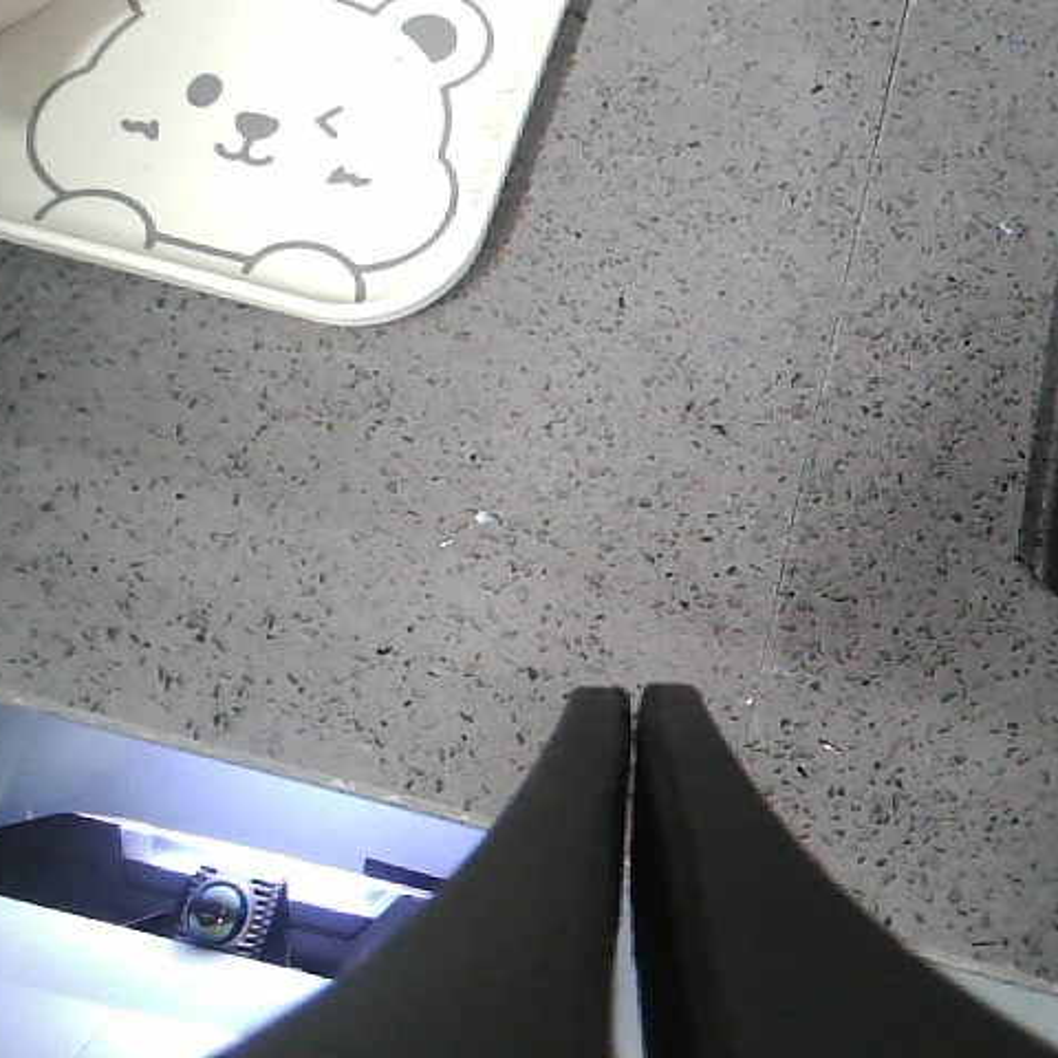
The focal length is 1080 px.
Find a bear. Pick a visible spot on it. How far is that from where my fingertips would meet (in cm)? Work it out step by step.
Where the fingertips would meet: pixel (644, 759), depth ≈ 12.0 cm
Bear: pixel (267, 137), depth ≈ 27.9 cm
Ahead = object depth - fingertip depth = 27.9 - 12.0 = 15.9 cm
Right of the fingertips ≈ -9.7 cm
Down from the fingertips ≈ -12.0 cm
Distance = sqrt(ahead^2 + right^2 + down^2) = sqrt(15.9^2 + (-9.7)^2 + (-12.0)^2) = 22.2 cm
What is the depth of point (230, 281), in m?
0.262
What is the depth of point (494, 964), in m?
0.066
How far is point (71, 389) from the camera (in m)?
0.253
